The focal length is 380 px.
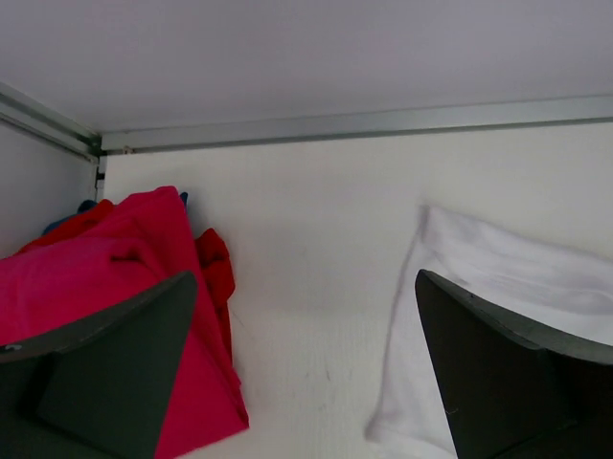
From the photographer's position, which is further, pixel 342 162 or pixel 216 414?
pixel 342 162

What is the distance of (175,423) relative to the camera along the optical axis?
309 millimetres

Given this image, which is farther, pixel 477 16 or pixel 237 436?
pixel 237 436

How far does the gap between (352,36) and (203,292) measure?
23.4cm

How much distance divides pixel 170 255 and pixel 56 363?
9.80 inches

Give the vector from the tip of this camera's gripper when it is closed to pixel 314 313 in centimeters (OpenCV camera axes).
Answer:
(0.8, 5.5, 20.2)

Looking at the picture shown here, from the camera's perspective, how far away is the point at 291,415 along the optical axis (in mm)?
343

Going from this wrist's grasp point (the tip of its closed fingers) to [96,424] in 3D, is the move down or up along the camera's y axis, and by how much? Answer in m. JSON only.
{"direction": "down", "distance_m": 0.023}

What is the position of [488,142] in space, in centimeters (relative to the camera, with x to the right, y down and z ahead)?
(16.2, -8.3, 33.6)

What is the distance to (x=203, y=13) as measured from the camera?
245mm

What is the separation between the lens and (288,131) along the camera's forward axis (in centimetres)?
39.2

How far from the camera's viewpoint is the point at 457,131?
1.135 feet

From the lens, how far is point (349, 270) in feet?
1.145

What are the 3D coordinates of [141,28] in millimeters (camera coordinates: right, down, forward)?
(-117, -145, 260)

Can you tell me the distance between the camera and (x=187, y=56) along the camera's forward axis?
0.292 metres

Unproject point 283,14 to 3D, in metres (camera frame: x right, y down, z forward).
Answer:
(-0.016, -0.144, 0.243)

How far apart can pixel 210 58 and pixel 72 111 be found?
203 millimetres

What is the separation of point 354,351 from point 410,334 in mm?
52

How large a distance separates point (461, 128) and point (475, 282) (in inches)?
5.63

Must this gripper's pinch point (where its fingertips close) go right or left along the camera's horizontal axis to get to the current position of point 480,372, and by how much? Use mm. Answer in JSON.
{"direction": "right", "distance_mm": 45}

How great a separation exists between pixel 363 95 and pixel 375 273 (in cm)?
16.2

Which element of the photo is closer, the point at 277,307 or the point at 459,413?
the point at 459,413

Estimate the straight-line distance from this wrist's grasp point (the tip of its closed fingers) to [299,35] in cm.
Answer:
19.4

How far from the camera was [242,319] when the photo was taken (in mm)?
367

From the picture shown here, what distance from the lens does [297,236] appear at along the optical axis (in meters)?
0.366

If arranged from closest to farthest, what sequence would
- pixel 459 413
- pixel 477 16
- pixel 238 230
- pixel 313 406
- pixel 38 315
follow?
pixel 459 413 → pixel 477 16 → pixel 38 315 → pixel 313 406 → pixel 238 230

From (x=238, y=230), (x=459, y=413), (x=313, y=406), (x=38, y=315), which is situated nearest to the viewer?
(x=459, y=413)
